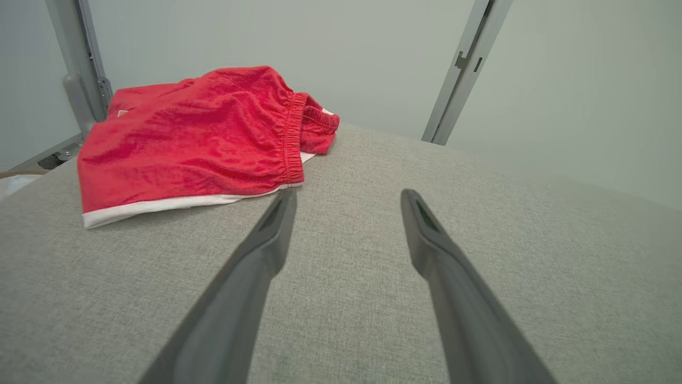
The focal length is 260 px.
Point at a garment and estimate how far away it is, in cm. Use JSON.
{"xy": [204, 140], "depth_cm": 26.7}
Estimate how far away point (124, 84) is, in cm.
75.3
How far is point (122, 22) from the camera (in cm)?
66.1
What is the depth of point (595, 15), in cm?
56.4
